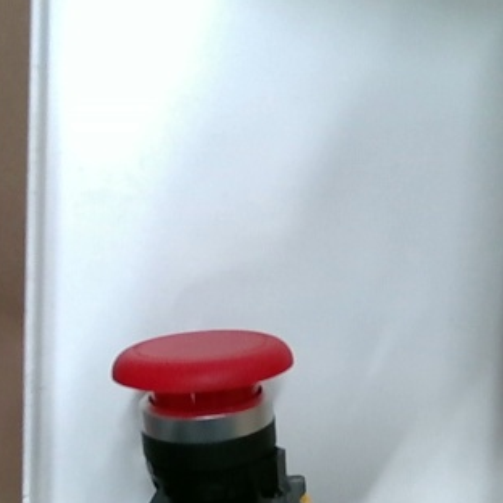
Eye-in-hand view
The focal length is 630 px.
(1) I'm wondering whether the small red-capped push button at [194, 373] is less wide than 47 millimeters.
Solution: yep
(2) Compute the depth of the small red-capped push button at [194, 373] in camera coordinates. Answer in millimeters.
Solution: 127 millimeters
